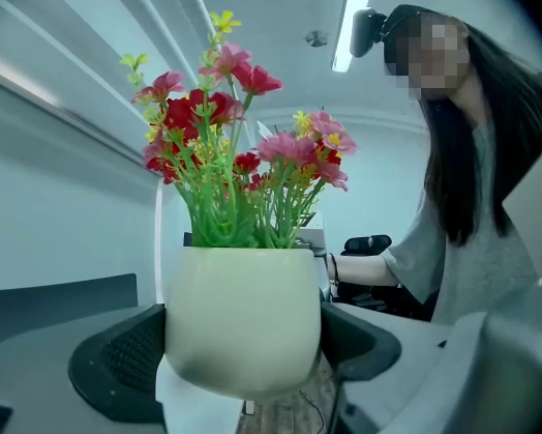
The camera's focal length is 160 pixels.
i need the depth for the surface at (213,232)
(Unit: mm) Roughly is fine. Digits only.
71
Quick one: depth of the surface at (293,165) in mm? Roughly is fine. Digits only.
79
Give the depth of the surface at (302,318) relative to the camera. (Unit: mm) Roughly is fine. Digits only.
61
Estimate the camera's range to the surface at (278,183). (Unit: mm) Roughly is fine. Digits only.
81
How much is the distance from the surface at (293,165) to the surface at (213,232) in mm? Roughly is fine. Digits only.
52
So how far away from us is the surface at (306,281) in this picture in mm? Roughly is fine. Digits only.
67
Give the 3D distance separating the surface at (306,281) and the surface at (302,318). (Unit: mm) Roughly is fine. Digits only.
17
